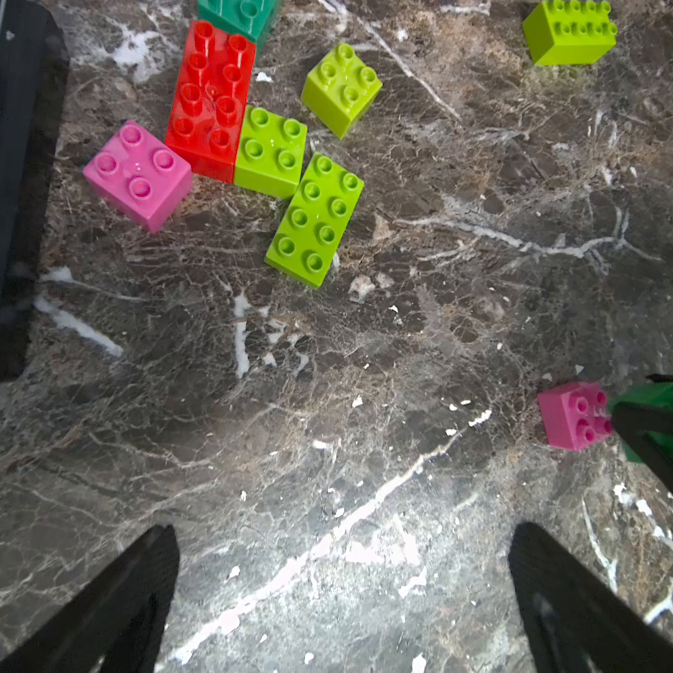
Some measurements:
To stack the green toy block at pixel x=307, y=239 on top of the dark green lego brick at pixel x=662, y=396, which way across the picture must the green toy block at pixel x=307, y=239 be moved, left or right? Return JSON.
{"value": "right"}
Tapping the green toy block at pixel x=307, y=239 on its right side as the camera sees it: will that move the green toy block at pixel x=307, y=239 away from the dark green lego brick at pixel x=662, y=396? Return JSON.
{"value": "yes"}
